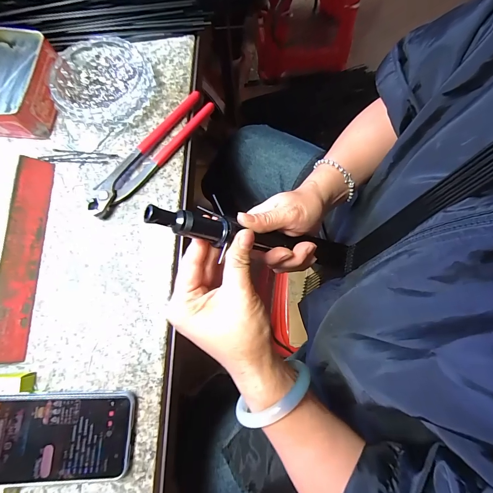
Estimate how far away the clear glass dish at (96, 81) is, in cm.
35.9
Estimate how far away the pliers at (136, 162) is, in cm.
34.7
